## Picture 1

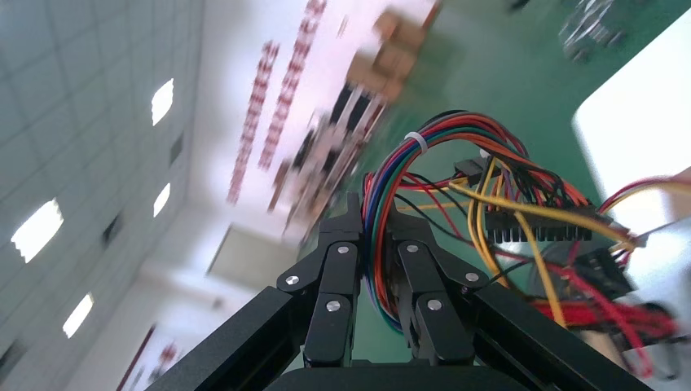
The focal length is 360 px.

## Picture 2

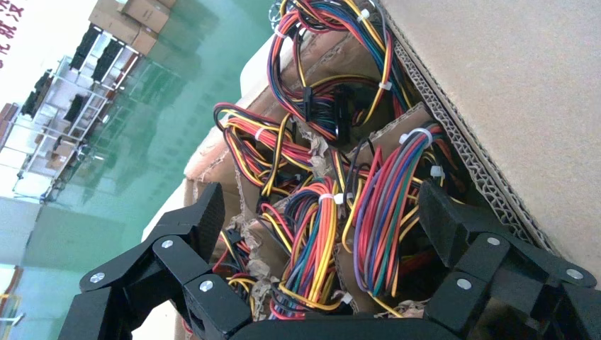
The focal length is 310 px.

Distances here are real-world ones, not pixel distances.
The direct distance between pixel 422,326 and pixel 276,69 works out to 21.7 centimetres.
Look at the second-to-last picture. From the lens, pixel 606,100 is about 83.5 centimetres away.
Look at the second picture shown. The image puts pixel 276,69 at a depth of 24.5 centimetres.
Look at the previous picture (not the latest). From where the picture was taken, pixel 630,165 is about 71.0 centimetres away.
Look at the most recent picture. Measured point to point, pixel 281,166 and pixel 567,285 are 18.5 centimetres apart.
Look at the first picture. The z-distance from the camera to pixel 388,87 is 510.0 centimetres.
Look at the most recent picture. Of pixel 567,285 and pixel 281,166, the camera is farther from pixel 281,166.
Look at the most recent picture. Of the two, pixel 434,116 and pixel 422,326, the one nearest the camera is pixel 422,326.
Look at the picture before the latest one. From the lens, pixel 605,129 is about 80.5 centimetres away.
